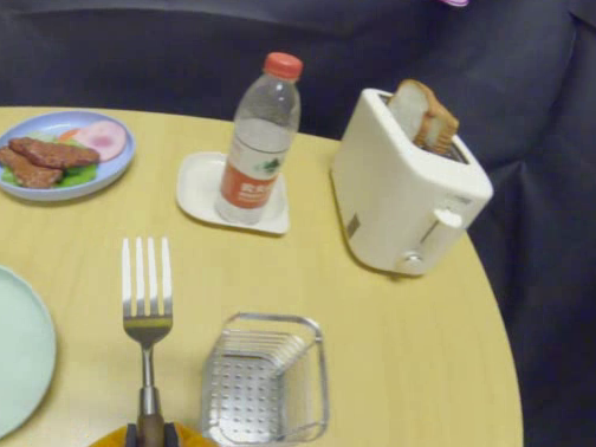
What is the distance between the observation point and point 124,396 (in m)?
0.265

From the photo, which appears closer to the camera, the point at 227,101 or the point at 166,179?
the point at 166,179

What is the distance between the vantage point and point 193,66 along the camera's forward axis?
2.098 ft

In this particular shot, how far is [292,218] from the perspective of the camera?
499mm

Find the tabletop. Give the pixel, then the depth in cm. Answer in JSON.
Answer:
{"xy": [393, 401], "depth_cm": 35.2}

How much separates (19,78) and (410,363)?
0.848 meters

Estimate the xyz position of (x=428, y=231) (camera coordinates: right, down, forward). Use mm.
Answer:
(153, 5, 419)

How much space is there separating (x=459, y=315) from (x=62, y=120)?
0.661 m

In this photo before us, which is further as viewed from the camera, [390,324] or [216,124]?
[216,124]

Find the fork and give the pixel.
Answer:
(148, 304)

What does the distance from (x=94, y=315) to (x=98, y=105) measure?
21.44 inches

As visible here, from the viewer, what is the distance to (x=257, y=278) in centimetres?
40.8

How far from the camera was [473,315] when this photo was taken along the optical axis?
1.616 ft

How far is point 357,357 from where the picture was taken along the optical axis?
0.377 m

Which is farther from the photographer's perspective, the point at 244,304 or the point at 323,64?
the point at 323,64

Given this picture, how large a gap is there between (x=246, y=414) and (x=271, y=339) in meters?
0.084

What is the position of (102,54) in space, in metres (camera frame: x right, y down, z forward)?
(-0.322, -0.374, 0.575)

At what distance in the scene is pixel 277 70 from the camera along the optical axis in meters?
0.313

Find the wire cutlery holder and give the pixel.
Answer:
(267,381)

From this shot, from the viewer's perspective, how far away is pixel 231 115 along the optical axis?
2.407 feet
